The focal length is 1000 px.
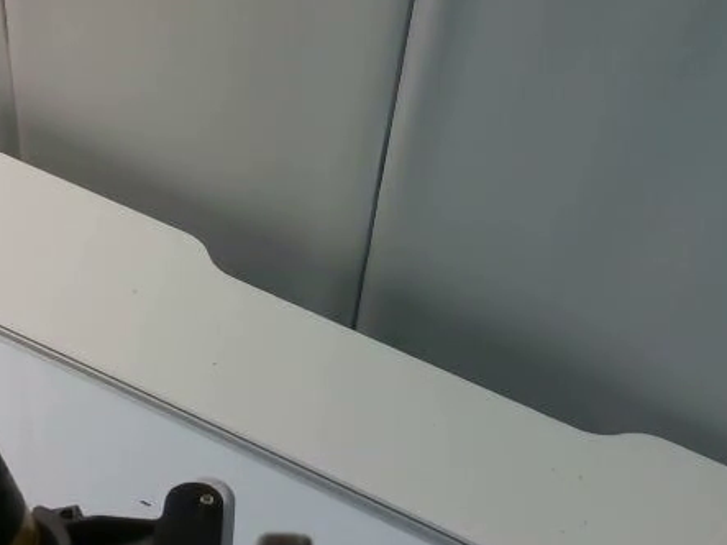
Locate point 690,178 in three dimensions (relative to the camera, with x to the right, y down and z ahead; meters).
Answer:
(0.219, -0.063, 0.692)

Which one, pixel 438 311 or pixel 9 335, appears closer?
pixel 9 335

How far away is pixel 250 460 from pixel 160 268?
23.3cm

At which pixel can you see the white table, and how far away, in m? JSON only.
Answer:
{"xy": [460, 411], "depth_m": 0.773}

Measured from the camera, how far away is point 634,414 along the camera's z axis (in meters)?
0.819

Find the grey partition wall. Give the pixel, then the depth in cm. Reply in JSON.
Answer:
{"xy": [624, 163], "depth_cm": 70.8}

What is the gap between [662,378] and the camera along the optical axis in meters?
0.789

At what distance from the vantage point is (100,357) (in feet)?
2.484

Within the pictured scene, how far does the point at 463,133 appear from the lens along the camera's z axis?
75.7 cm

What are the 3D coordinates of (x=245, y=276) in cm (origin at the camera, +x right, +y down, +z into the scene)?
(-11.3, 0.4, 95.5)

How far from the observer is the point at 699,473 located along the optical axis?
763 millimetres

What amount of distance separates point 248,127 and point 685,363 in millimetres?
402

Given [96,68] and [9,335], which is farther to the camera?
[96,68]

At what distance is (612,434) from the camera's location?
839 mm

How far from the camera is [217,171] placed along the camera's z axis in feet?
2.960

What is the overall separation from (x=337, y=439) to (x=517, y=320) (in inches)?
7.56

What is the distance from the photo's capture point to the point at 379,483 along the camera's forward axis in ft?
2.300

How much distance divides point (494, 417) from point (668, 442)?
5.37 inches

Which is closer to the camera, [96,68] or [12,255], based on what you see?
[12,255]
